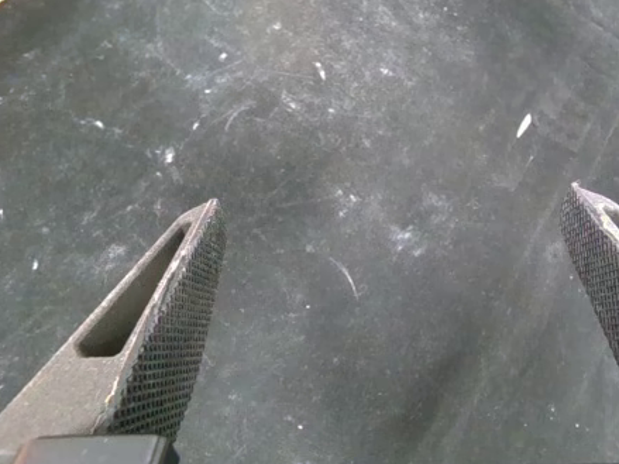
> Find the real distance, not the image one, between the surface at [361, 292] and the surface at [209, 86].
A. 10.1 in B. 5.6 in
B
> Could you check if the surface at [23, 384] is closer to the camera than 18 in?
A. Yes B. No
A
> How far would I have to move to get from the surface at [131, 83] to the surface at [470, 40] in a straight line?
A. 8.8 in B. 5.3 in C. 14.6 in
A
> What distance separates the surface at [286, 450] from the camera?
A. 5.5 in B. 21.8 in C. 8.7 in D. 13.8 in
C
> In this photo, does the surface at [209, 86] lie less than 6 in from the point the shot was taken from?
A. No B. Yes
A
